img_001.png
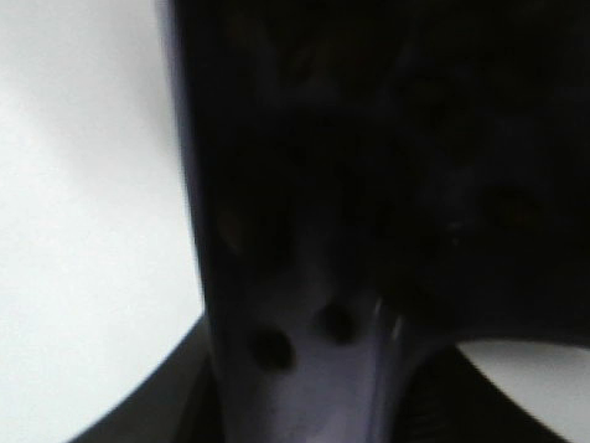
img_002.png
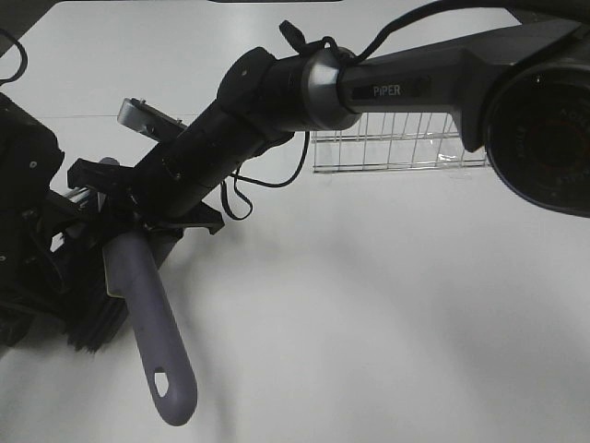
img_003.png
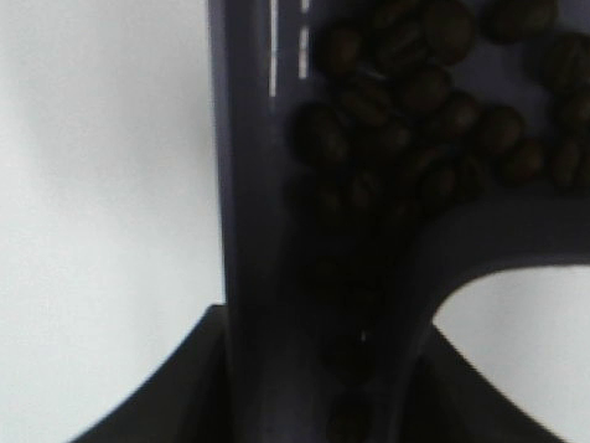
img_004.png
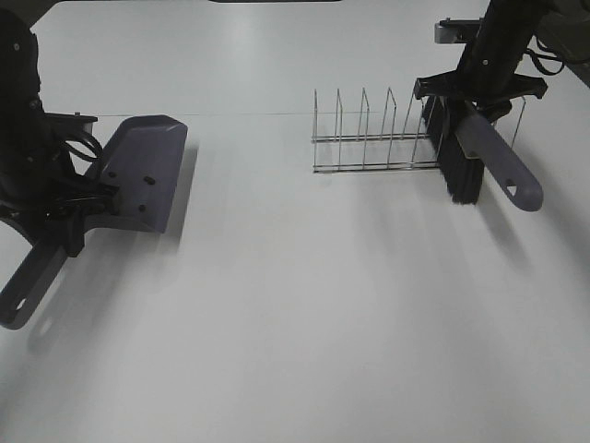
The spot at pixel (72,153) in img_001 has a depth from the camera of 12.4 centimetres.
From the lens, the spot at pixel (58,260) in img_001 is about 15.0 centimetres away.
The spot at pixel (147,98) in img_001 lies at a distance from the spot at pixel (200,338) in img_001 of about 4.3 centimetres.
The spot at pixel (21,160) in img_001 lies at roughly 13.1 centimetres from the camera.
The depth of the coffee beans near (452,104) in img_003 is 10.5 centimetres.
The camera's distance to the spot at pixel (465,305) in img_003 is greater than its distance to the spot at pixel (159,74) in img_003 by 2.8 centimetres.
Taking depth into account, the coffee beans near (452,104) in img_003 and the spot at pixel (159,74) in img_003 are 7.6 centimetres apart.
